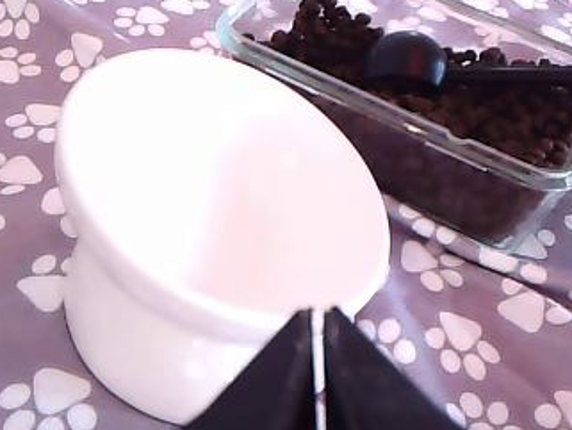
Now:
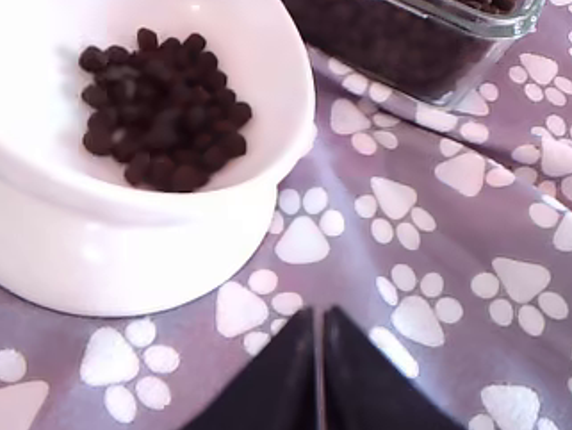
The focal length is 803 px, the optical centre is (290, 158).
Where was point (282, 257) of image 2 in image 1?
hidden
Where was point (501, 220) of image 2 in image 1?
[561, 355]
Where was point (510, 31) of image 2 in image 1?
[562, 183]
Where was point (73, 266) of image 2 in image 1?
[182, 379]
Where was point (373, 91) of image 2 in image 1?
[439, 234]
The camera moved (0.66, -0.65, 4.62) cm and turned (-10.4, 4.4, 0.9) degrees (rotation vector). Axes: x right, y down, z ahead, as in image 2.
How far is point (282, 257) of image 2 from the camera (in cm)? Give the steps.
Same point in image 1: hidden, so can't triangulate
Estimated depth ≈ 28.8 cm
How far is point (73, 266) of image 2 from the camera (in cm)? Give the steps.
Same point in image 1: (182, 379)
Lens distortion: small
Corrected for the turn = (182, 379) rotated by (10.4, -4.4, -0.9) degrees = (125, 232)
Shift in x = 125 − 73 = 52 px
Pixels from centre = 125 − 290 = -165 px
Depth = (focal length × move right − pixels from centre × move ahead) ÷ shift = (803 × 0.66 − (-165) × 4.62) ÷ 52 = (529.98 − (-762.3)) ÷ 52 = 1292.28 ÷ 52 = 24.9 cm
